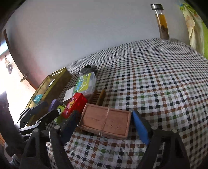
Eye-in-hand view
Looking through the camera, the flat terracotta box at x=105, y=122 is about 4.0 in away.
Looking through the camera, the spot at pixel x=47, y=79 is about 14.7 in away.
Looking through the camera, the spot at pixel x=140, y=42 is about 13.4 in away.
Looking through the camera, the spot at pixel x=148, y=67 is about 7.3 in away.
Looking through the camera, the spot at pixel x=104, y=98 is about 6.6 in away.
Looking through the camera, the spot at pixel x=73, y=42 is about 17.3 in away.
